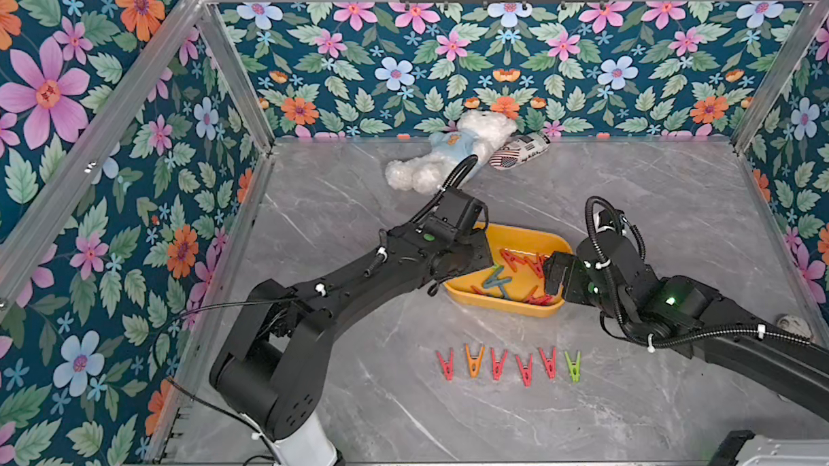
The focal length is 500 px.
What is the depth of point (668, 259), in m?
1.022
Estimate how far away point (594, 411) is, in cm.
83.5
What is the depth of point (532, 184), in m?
1.139
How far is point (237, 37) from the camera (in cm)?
104.3
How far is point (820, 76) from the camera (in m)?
0.997
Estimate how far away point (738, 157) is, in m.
1.261
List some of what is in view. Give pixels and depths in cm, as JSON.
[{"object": "orange clothespin", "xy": [474, 363], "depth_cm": 87.2}, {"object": "small printed pouch", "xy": [522, 146], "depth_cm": 116.4}]
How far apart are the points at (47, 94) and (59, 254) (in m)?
0.215
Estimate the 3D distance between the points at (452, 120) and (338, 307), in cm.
76.7
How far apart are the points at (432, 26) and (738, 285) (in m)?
0.803
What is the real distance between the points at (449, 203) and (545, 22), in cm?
50.9
